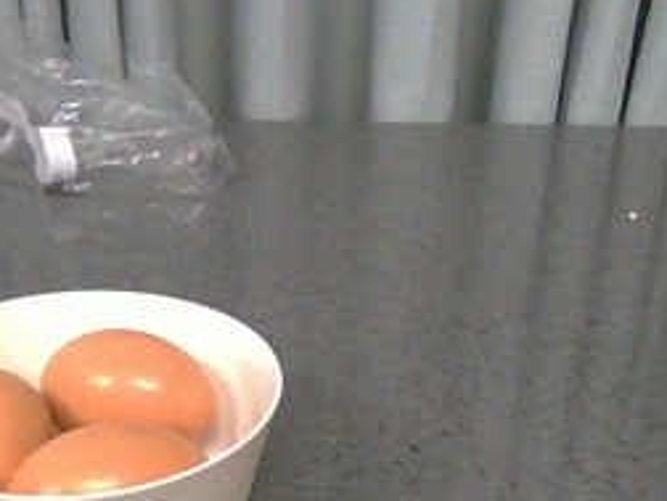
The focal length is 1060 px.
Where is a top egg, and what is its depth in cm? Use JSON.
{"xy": [120, 372], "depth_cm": 32.7}
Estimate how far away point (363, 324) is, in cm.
45.1
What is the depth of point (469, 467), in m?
0.35
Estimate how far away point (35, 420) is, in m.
0.31
